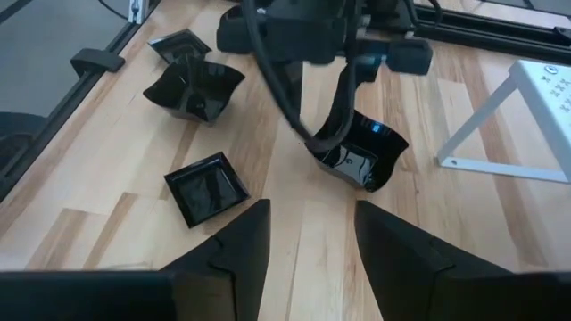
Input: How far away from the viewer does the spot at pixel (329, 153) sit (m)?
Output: 0.320 meters
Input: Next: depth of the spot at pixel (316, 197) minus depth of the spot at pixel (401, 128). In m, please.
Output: -0.068 meters
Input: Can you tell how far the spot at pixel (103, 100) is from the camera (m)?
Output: 0.344 meters
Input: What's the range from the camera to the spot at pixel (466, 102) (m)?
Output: 0.412 meters
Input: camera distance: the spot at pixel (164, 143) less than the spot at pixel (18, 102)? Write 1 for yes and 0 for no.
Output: 1
